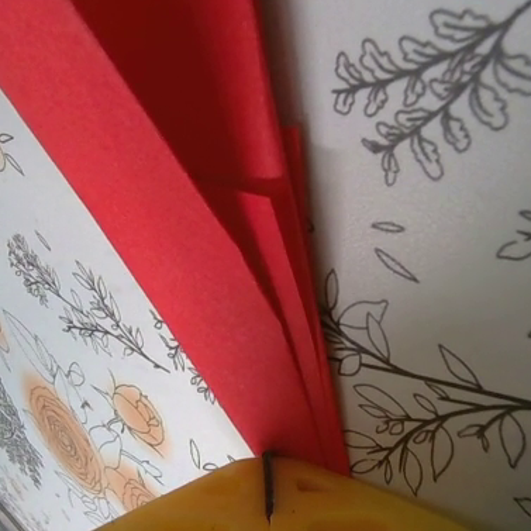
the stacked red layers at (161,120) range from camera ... 2.6 inches.
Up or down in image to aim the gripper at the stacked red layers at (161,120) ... Up.
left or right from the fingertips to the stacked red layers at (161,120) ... Left.
